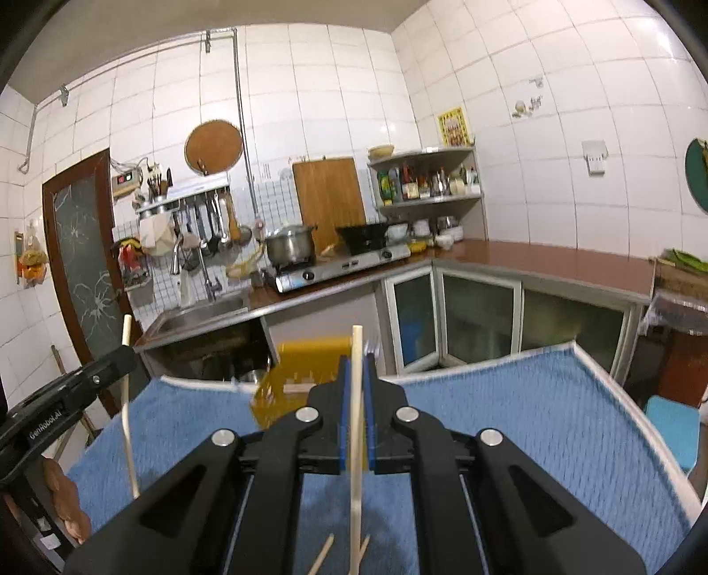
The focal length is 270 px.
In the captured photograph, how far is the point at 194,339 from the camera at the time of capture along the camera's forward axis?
3.381 ft

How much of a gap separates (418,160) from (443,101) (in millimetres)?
554

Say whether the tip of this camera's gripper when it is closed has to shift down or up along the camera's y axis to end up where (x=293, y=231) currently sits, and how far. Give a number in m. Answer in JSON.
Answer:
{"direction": "up", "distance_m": 0.321}

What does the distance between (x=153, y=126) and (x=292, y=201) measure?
1.086 meters

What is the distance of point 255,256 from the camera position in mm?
1530

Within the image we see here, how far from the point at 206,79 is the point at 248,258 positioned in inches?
50.38

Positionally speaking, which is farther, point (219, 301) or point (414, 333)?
point (414, 333)

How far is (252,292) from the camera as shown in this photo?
1.374m

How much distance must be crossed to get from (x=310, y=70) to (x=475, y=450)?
215.1 cm

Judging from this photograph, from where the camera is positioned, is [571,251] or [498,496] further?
[571,251]

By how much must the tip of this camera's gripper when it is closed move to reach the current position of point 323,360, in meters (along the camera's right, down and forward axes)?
(-0.041, 0.052, 0.212)

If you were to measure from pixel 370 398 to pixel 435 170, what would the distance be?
189.5 centimetres

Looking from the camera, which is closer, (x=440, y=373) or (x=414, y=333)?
(x=440, y=373)

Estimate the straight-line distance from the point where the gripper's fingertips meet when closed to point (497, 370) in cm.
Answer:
42.8

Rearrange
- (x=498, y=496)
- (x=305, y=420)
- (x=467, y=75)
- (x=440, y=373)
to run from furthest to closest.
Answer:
(x=467, y=75), (x=440, y=373), (x=305, y=420), (x=498, y=496)

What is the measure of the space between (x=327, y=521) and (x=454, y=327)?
1335 mm

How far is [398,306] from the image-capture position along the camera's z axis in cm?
137.5

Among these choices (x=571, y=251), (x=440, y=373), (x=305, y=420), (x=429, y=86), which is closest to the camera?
(x=305, y=420)

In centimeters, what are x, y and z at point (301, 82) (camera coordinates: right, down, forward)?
(-36.8, -143.6, 144.2)

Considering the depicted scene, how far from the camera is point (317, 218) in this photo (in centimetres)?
165.8

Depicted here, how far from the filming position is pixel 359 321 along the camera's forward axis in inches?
53.30

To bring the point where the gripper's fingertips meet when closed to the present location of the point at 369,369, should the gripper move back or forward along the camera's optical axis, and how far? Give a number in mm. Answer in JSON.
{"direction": "back", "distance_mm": 20}

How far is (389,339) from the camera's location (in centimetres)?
140.7

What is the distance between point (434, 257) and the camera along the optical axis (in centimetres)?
139.0

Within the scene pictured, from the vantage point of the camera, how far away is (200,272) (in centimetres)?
141.8

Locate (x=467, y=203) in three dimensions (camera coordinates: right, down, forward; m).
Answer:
(0.784, -0.605, 1.706)

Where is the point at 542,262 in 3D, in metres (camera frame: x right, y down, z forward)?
(0.812, -0.123, 0.974)
